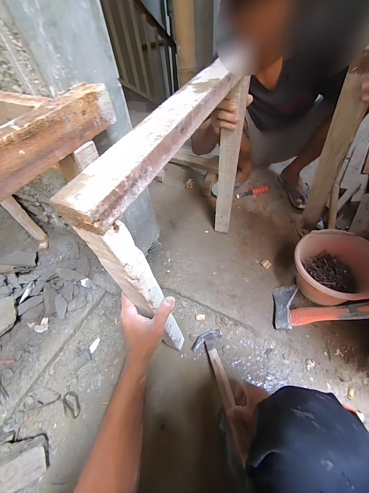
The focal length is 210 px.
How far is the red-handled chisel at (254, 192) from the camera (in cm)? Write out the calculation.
Edge pixels: (235, 197), (269, 187)
Physical size ~ 18.1 cm
Size in the image = sqrt((269 - 235)**2 + (197 - 187)**2) = 35 px
Distance = focal length * physical size / size in the image = 210 * 18.1 / 35 = 108.6 cm
